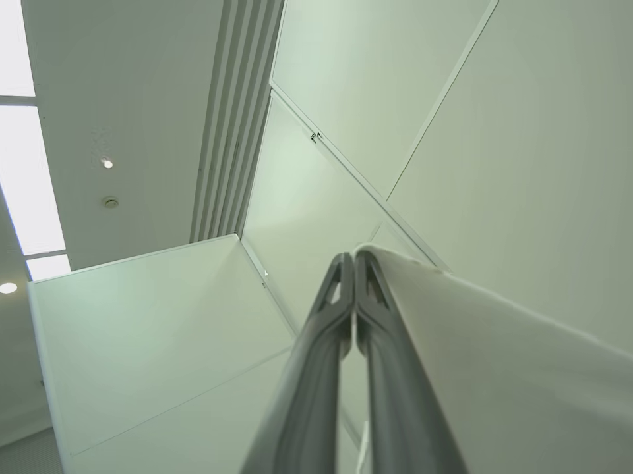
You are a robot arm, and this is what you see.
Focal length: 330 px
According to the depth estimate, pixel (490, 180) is 695 mm from the camera.
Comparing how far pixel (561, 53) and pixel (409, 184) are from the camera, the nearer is pixel (561, 53).
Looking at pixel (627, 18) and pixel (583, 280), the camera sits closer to pixel (627, 18).
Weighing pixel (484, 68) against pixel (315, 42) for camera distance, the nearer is pixel (484, 68).
